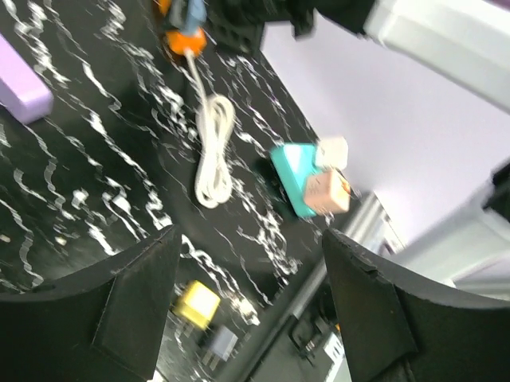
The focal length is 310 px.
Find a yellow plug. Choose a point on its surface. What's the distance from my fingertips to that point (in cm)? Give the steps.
Where the fingertips would meet: at (252, 234), depth ≈ 14.9 cm
Yellow plug: at (197, 305), depth ≈ 38.6 cm
Forward = object depth − fingertip depth = 38.6 − 14.9 = 23.7 cm
Right of the fingertips ≈ -7.2 cm
Down from the fingertips ≈ 12.1 cm
Distance = √(forward² + right² + down²) = √(23.7² + (-7.2)² + 12.1²) = 27.6 cm
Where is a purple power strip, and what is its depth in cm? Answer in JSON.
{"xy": [25, 95], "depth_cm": 31.6}
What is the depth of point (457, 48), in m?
0.245
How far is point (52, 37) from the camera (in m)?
0.398
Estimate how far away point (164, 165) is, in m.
0.442
